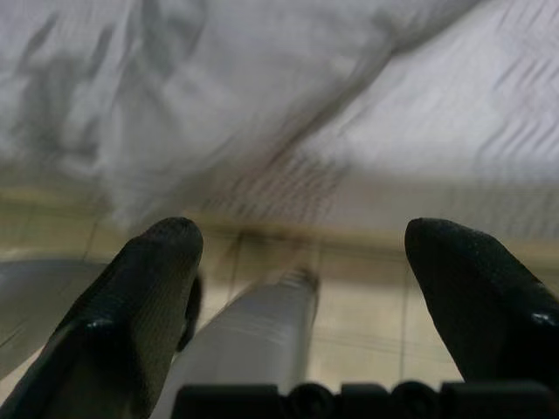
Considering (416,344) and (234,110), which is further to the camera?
(416,344)

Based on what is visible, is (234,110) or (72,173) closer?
(234,110)

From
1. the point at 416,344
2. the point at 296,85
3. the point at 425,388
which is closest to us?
the point at 425,388

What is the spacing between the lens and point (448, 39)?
36.3cm

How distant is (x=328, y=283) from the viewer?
0.743m

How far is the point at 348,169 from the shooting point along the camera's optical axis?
1.344 ft

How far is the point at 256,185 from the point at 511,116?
11.55 inches

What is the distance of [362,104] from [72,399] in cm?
35.6

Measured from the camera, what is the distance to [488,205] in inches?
17.94

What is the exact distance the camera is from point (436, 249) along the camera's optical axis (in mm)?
88

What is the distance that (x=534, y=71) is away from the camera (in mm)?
349

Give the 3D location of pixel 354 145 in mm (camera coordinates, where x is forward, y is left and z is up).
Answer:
(374, -79, 65)

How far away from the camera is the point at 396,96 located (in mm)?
359

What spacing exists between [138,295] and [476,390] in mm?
57

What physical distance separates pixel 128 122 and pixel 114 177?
0.206ft

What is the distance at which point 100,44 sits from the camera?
0.395 meters

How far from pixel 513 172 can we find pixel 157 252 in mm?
416

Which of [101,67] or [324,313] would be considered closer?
[101,67]

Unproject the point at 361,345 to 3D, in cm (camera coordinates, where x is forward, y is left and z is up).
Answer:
(71.2, -16.4, -28.0)

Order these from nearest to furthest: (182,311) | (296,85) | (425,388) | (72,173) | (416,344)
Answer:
1. (425,388)
2. (182,311)
3. (296,85)
4. (72,173)
5. (416,344)

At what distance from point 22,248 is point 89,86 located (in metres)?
0.671

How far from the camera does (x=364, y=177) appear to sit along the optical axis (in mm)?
420

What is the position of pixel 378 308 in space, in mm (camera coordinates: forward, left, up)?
(722, -202, -208)
